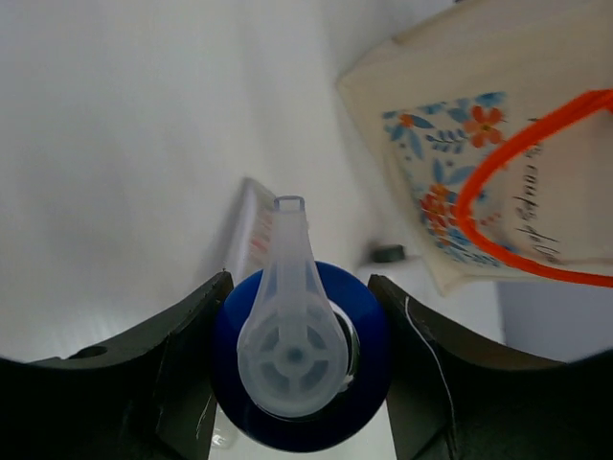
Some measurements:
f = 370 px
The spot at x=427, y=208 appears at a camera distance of 44.9 centimetres.
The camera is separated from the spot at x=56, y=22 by 22.6 centimetres.
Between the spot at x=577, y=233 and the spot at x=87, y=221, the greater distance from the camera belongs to the spot at x=577, y=233.
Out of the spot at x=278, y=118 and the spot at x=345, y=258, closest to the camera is the spot at x=278, y=118.
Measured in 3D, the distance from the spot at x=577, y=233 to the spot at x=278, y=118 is 27.8 centimetres.
